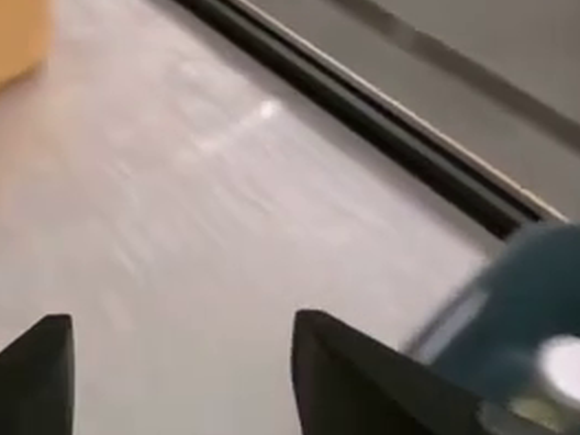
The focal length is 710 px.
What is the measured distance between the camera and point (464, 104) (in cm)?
176.9

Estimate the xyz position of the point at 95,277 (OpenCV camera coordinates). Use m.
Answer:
(-0.099, 0.031, 0.353)

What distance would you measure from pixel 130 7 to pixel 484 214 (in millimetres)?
273

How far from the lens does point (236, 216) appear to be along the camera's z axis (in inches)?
15.34

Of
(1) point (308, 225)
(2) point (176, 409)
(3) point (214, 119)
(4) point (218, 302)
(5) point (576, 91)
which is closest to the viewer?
(2) point (176, 409)

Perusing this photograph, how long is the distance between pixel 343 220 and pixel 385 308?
0.185 ft

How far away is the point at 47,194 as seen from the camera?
384 millimetres

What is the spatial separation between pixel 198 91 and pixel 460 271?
0.614ft

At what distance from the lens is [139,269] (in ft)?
1.18

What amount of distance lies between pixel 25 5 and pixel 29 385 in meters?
0.37

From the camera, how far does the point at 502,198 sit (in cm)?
40.8

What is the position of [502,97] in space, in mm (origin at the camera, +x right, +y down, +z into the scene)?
(470, -275, 1794)

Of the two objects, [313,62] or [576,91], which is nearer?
[313,62]

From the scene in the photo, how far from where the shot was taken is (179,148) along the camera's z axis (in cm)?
41.7

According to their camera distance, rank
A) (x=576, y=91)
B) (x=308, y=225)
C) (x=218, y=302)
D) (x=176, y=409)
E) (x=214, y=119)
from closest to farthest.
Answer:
(x=176, y=409)
(x=218, y=302)
(x=308, y=225)
(x=214, y=119)
(x=576, y=91)

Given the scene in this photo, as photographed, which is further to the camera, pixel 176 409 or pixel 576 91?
pixel 576 91

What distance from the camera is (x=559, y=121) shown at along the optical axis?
176.4 cm

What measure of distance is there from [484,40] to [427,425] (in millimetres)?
1959

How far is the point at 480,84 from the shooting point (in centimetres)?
181.5

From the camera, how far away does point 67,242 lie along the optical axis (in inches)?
14.36

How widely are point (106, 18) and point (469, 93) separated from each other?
1415 mm

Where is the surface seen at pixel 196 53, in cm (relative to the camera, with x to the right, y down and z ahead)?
(-6.2, -10.8, 47.3)

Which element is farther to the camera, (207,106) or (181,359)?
(207,106)
